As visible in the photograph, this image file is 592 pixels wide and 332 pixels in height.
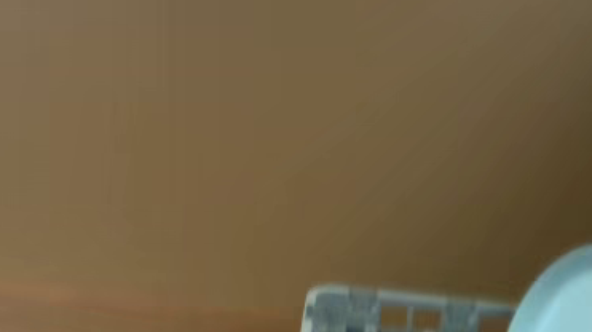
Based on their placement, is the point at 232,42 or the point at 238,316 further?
the point at 238,316

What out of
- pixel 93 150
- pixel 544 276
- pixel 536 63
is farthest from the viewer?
pixel 93 150

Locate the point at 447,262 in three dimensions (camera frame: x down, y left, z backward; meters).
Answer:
(0.117, -0.181, -0.637)

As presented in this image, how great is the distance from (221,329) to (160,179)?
0.657ft

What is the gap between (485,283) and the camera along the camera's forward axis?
25.19 inches

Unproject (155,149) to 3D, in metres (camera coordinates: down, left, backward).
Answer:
(-0.021, 0.174, -0.629)

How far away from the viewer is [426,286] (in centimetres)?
64.8

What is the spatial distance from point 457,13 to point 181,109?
322 millimetres

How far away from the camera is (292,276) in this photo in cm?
65.9

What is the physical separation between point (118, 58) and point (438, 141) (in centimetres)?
38.1

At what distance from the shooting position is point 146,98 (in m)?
0.612

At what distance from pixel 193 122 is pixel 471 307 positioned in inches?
14.29

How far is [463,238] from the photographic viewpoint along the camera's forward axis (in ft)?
2.058

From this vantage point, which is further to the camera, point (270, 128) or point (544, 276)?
point (270, 128)

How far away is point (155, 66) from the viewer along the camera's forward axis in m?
0.600

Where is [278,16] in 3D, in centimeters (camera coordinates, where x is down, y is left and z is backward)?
(-16.3, 2.1, -57.4)

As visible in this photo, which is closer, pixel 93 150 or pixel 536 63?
pixel 536 63

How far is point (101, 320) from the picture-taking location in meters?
0.624

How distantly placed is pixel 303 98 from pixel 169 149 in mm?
175

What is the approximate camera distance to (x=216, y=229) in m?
0.651

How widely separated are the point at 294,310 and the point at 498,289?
0.250 metres

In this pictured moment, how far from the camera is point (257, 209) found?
63.9cm

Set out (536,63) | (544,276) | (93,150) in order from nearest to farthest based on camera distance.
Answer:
(544,276) → (536,63) → (93,150)
